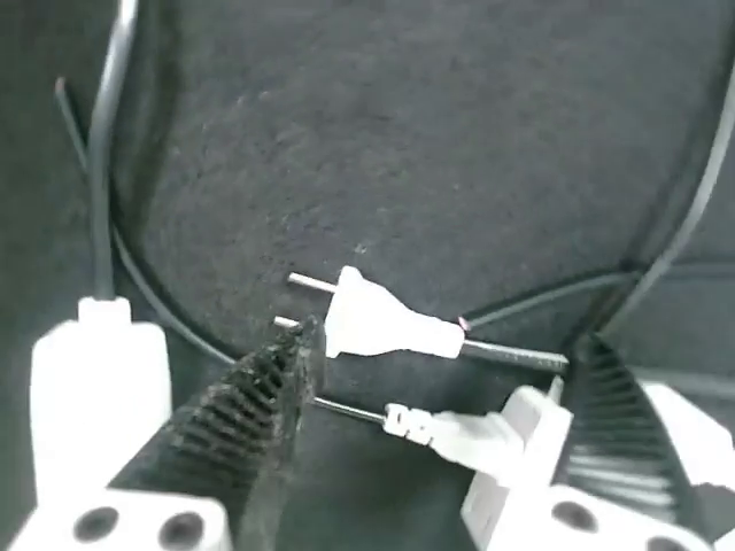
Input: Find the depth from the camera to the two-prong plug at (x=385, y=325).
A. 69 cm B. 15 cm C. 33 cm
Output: B
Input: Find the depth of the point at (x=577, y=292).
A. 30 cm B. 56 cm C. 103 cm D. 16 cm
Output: D
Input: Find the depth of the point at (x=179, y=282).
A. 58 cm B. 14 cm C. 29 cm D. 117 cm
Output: B
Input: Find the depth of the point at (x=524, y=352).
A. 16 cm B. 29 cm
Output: A
